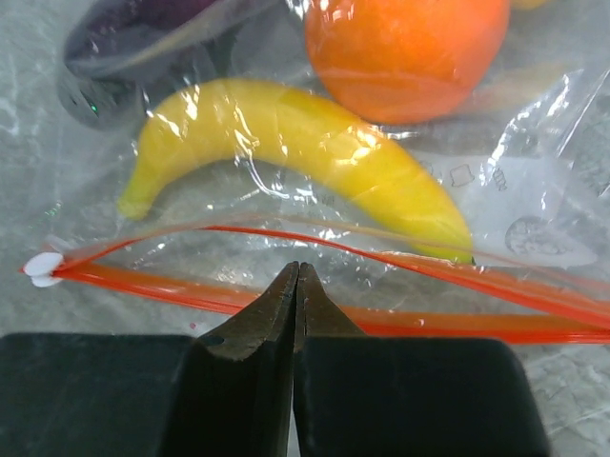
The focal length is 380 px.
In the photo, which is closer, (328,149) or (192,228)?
(328,149)

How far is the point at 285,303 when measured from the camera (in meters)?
0.100

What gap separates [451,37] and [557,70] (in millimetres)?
79

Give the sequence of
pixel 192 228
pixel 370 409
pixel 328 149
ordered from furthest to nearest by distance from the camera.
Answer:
pixel 192 228 > pixel 328 149 > pixel 370 409

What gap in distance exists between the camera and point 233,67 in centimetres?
18.5

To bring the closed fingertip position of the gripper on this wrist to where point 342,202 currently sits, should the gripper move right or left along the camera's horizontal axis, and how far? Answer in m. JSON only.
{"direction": "right", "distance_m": 0.019}

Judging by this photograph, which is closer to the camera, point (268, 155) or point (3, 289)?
point (268, 155)

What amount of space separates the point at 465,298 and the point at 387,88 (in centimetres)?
10.0

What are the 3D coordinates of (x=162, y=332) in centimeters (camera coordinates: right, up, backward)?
(-7.4, -5.2, -18.4)

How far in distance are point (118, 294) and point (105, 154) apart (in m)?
0.073

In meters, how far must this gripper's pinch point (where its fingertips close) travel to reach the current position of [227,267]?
0.050

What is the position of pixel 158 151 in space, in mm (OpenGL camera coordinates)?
(-72, 35, -175)

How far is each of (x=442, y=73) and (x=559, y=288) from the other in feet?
0.360

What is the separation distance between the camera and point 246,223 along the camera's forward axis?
0.600ft

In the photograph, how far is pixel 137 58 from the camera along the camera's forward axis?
0.534 ft

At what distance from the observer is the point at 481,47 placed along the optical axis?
14.2cm

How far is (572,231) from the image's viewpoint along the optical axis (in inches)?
6.70

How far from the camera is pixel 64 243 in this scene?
19.3 centimetres

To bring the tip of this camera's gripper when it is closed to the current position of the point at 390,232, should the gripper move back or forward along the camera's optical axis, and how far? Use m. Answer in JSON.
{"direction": "forward", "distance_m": 0.023}

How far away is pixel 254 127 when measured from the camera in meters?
0.168

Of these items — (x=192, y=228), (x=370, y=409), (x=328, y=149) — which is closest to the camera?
(x=370, y=409)

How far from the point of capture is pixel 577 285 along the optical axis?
6.61 inches

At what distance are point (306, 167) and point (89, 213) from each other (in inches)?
4.61

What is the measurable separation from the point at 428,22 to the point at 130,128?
0.485ft

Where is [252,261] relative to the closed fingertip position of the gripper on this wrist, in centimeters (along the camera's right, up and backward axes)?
(-2.4, 0.2, -3.3)

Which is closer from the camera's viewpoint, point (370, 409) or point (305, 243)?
point (370, 409)

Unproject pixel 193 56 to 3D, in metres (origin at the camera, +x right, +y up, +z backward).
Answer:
(-0.056, 0.080, -0.176)
